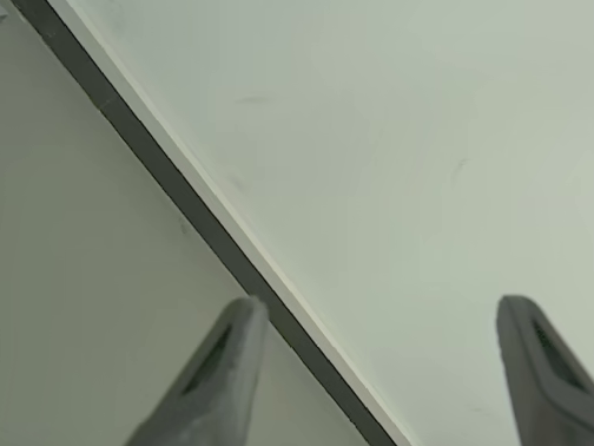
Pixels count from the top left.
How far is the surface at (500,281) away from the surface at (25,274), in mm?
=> 567 mm
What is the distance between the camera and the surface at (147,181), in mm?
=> 829 mm
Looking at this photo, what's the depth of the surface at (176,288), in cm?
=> 77.2 cm
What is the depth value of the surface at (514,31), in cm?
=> 62.6 cm
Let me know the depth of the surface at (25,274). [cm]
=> 61.6 cm
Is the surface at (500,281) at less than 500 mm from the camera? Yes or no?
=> No
